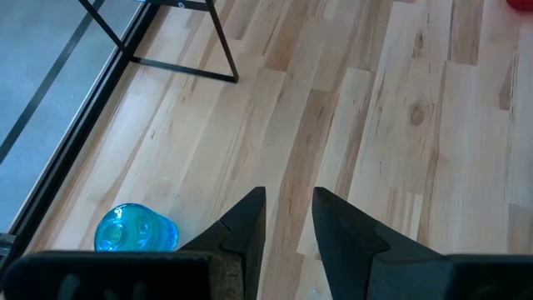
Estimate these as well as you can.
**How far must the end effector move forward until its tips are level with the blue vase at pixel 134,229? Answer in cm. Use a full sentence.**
The forward offset of the blue vase at pixel 134,229 from the gripper's fingertips along the gripper's pointing direction is 14.0 centimeters.

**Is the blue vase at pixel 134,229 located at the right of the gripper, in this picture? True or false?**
false

